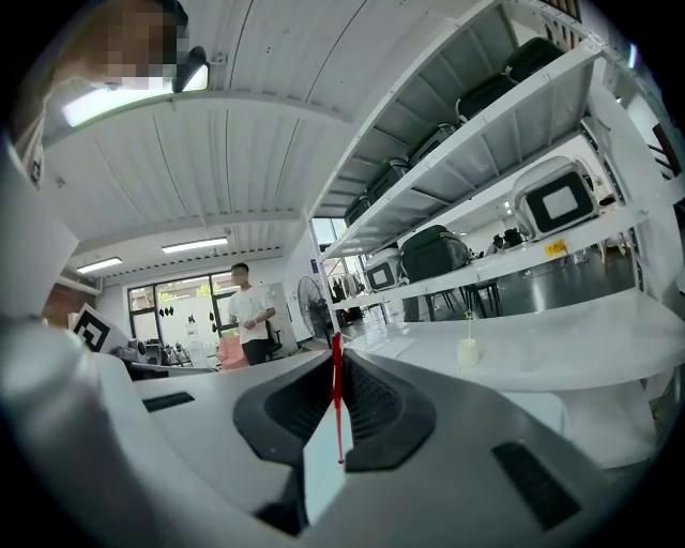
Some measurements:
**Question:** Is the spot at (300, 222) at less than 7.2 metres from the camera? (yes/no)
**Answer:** yes

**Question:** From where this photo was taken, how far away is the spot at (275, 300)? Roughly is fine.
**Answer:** 3.8 metres

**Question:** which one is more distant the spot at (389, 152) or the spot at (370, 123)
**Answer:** the spot at (389, 152)

